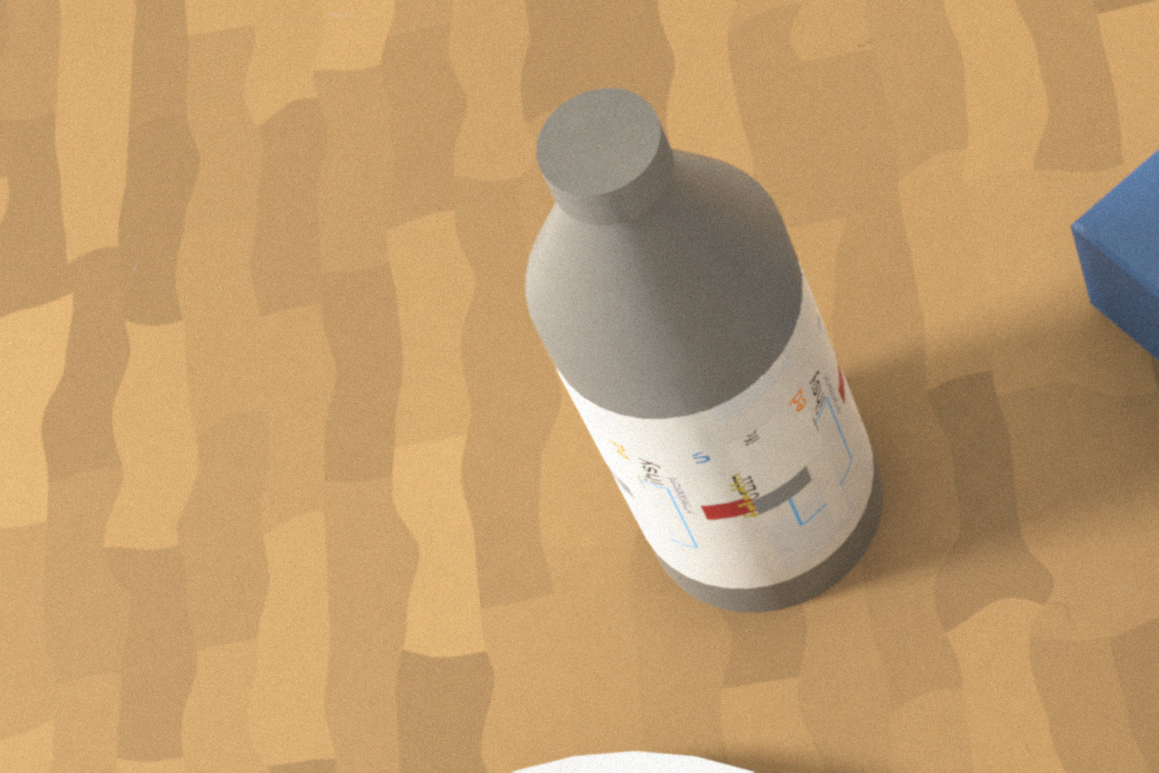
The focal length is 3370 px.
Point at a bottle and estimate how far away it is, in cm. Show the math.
Position in the image: (698, 360)
Endpoints: (576, 406), (809, 289)
Size in the image = sqrt((809 - 576)^2 + (406 - 289)^2) = 261 px
Actual size: about 6.5 cm
Depth = focal length * actual size / size in the image = 3370 * 6.5 / 261 = 83.9 cm
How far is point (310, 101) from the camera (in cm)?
105.0
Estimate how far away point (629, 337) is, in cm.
80.8
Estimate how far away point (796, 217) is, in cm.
98.1
